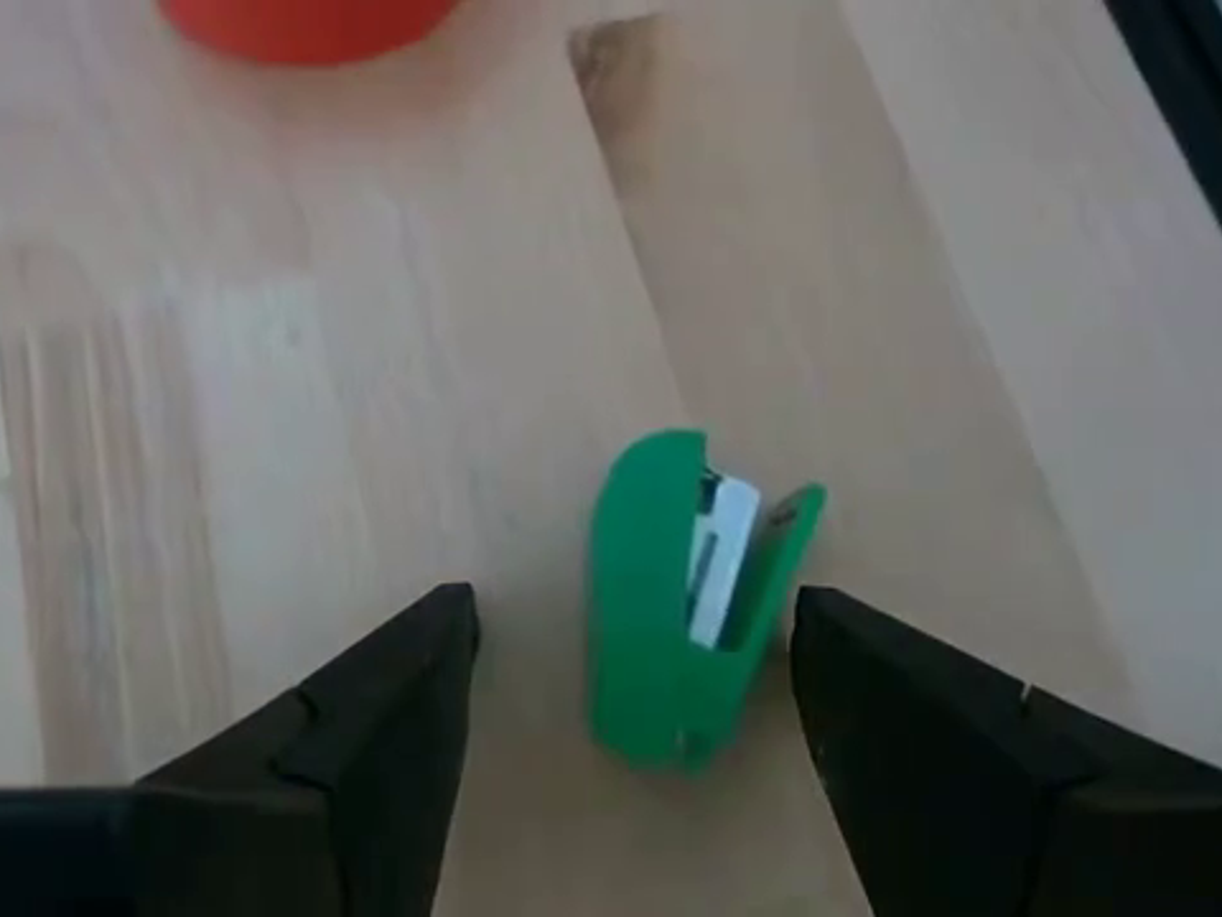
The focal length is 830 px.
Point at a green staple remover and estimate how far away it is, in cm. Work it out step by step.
Position in the image: (675, 599)
Opposite edges: (613, 752), (721, 475)
Apparent size = sqrt((721 - 613)^2 + (752 - 475)^2) = 297 px
True size ≈ 3.5 cm
Depth = focal length * true size / apparent size = 830 * 3.5 / 297 = 9.8 cm
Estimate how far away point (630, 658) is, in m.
0.095
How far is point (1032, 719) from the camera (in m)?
0.069
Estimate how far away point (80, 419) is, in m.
0.116
